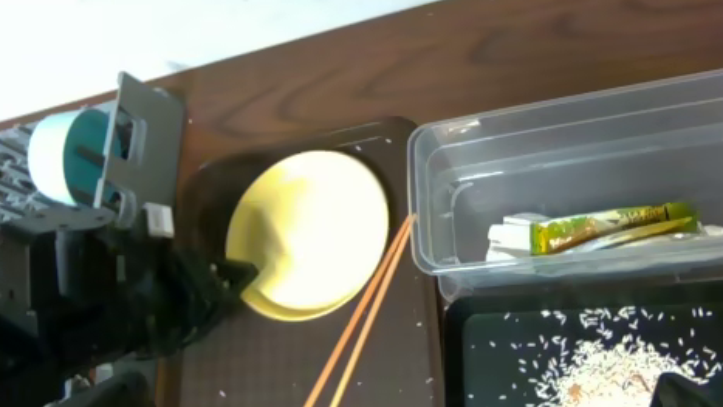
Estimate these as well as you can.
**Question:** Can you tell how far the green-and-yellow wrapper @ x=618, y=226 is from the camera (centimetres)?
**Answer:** Around 39.7 centimetres.

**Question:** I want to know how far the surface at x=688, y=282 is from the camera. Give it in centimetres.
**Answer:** Approximately 39.5 centimetres.

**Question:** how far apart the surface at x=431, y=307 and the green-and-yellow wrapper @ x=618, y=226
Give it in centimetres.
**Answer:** It comes to 17.9 centimetres.

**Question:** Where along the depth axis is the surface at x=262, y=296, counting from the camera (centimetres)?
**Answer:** Maybe 53.8 centimetres.

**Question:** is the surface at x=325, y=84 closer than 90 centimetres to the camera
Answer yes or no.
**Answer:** Yes.

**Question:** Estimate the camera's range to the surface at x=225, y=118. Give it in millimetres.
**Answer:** I'd estimate 662 millimetres.

